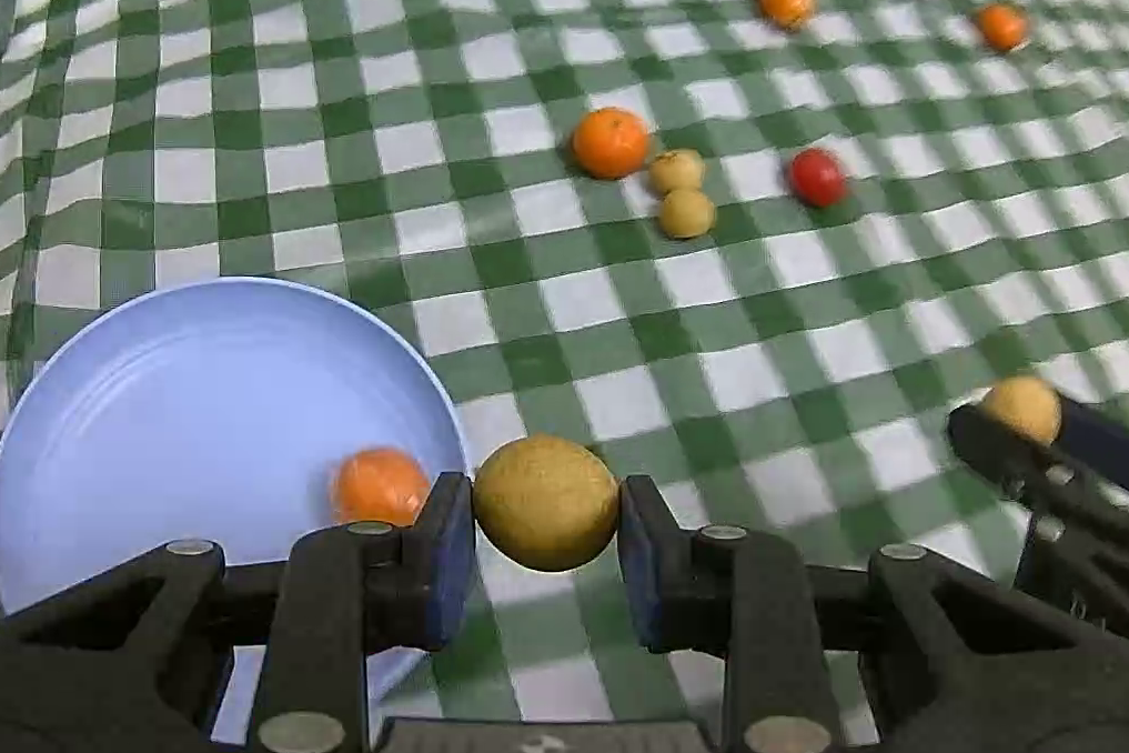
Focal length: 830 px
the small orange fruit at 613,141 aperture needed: 4.0 cm.
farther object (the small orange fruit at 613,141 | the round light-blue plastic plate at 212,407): The small orange fruit.
